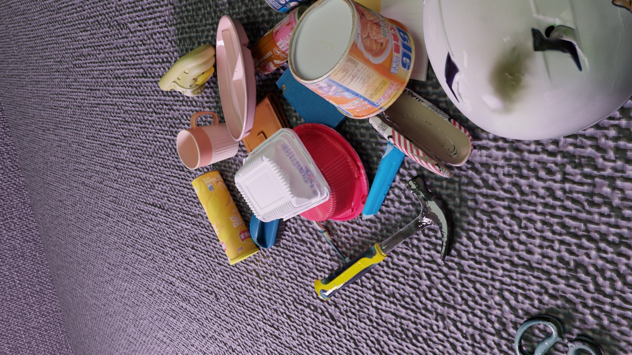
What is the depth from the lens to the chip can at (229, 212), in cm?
103.6
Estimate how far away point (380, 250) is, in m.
0.755
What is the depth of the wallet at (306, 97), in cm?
76.9
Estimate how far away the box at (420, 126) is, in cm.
64.4
